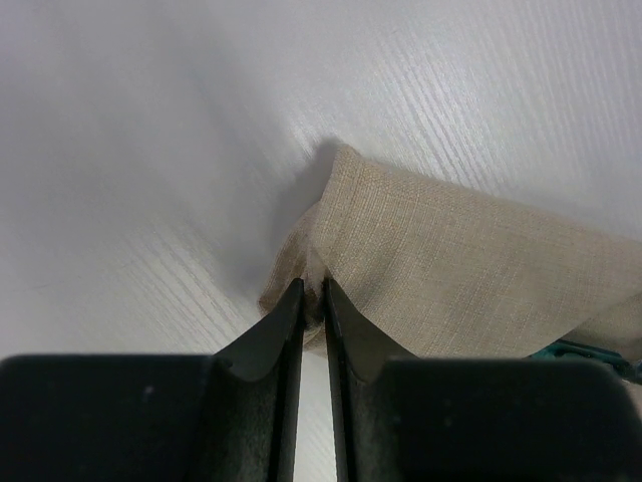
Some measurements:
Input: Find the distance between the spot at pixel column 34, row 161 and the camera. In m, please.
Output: 0.130 meters or so.
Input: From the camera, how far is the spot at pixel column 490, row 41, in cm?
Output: Roughly 14.3 centimeters from the viewpoint.
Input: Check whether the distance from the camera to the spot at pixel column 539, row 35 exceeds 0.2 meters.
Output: no
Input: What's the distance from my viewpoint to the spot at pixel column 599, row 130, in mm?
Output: The camera is 162 millimeters from the spot at pixel column 599, row 130.
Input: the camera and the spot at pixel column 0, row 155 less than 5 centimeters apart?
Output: no
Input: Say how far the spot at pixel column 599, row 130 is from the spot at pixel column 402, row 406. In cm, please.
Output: My estimate is 18.0 centimeters.
